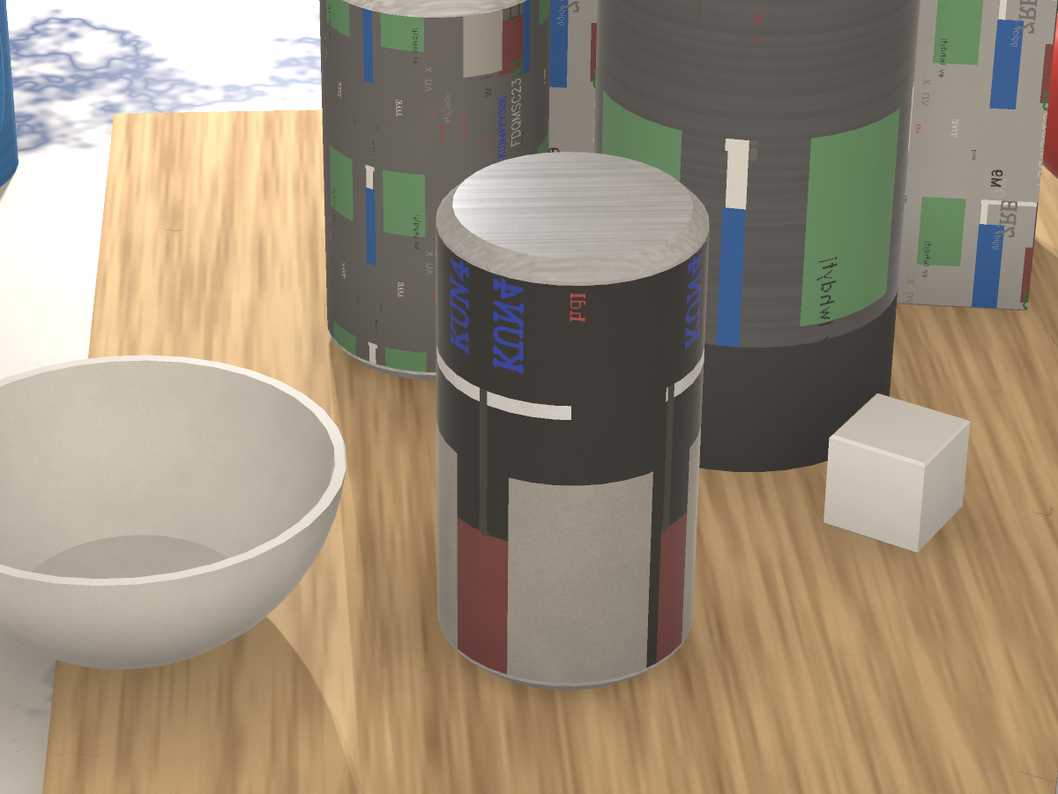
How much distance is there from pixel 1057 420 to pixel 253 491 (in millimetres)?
239

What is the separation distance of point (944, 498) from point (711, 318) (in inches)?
3.16

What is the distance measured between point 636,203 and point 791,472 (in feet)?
0.501

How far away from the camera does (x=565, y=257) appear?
734 millimetres

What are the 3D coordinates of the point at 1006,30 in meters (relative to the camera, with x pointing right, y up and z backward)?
(0.140, 0.108, -0.926)

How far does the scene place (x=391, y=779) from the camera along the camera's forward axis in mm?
760

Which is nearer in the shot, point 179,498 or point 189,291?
point 179,498

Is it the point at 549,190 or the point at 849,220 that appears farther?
the point at 849,220

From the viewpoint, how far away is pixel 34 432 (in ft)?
2.761

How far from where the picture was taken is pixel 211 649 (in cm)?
79.3

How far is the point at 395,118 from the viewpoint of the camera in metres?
0.886

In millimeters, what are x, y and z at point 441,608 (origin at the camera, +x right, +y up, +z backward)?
(-22, -54, -805)

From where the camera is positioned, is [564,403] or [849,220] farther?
[849,220]

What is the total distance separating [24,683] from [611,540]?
15.5 centimetres

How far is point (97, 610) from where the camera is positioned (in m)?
0.755

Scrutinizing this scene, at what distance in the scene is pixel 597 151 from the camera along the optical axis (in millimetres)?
877

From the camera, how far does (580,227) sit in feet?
2.451
